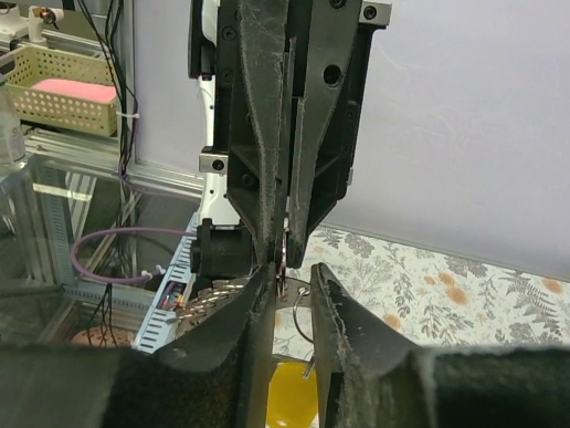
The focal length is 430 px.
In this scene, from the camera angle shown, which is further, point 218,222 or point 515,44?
point 515,44

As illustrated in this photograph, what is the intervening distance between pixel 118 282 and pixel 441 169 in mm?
603

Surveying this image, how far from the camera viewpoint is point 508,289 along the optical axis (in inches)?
31.77

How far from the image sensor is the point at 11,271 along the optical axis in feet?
2.123

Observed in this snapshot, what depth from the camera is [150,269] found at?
0.686m

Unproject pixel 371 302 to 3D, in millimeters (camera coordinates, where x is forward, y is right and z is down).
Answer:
(712, 144, 146)

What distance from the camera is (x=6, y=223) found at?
0.699 meters

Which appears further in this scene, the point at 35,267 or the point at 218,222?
the point at 35,267

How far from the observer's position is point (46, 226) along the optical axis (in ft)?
2.482

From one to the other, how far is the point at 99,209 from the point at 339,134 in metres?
0.694

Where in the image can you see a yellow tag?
(293,403)

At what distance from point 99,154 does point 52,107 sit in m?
0.149

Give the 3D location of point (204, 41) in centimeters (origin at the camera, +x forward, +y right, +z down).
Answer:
(52.2, -9.6, -20.7)

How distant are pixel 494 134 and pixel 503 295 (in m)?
0.297

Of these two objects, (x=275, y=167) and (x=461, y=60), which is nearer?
(x=275, y=167)

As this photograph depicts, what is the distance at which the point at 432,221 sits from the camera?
89.5cm

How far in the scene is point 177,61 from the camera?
749 millimetres

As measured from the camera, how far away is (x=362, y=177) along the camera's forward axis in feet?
2.805
